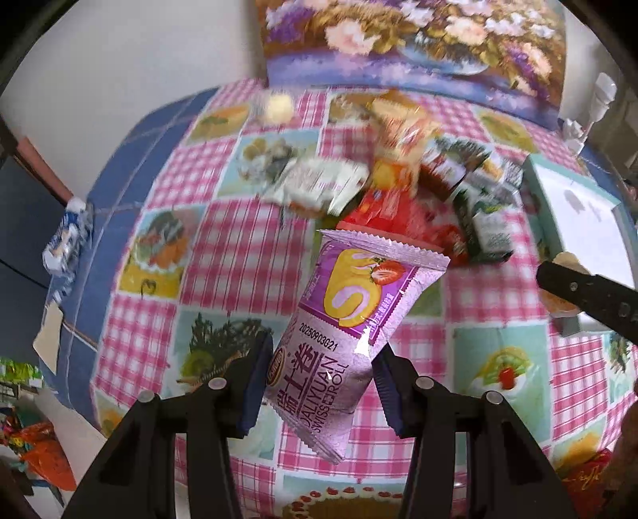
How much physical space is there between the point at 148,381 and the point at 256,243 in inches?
7.15

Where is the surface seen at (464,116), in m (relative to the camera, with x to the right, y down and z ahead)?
(0.233, -0.250, 0.276)

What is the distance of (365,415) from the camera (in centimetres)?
15.7

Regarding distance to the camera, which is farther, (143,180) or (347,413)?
(143,180)

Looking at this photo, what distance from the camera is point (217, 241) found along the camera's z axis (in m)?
0.24

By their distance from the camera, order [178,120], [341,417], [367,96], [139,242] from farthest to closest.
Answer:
[178,120] → [367,96] → [139,242] → [341,417]

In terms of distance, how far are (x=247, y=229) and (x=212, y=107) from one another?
1.144 feet

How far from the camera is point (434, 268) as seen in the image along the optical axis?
0.303 feet

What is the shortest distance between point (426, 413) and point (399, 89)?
0.46 m

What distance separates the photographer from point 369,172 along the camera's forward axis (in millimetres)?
247

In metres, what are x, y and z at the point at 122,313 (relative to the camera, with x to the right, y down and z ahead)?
(-0.233, 0.047, 0.221)

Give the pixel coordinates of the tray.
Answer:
(574, 208)

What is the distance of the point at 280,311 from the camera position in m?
0.20

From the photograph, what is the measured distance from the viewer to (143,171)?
1.067 feet

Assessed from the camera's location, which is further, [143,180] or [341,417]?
[143,180]

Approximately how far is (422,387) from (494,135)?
0.39m

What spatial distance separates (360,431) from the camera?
0.495 ft

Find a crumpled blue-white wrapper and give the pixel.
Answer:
(68, 240)

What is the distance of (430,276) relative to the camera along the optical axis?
0.09m

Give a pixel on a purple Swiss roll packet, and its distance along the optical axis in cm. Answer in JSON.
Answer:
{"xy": [351, 304], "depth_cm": 9.2}
